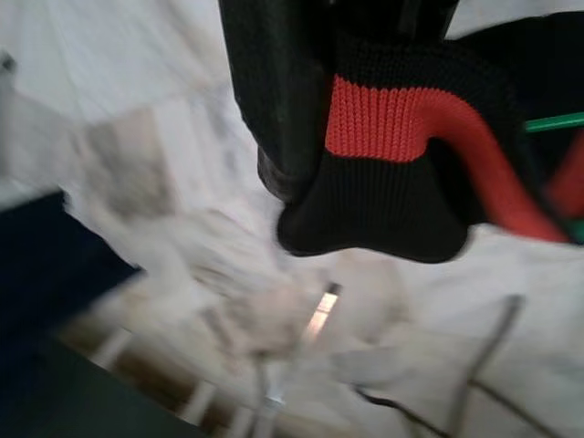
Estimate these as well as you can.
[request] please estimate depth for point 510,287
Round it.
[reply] 87 centimeters
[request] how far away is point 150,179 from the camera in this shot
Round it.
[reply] 99 centimeters
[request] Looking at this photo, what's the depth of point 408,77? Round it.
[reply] 6 centimeters
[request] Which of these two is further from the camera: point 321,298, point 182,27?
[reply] point 321,298
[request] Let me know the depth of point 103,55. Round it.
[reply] 87 centimeters
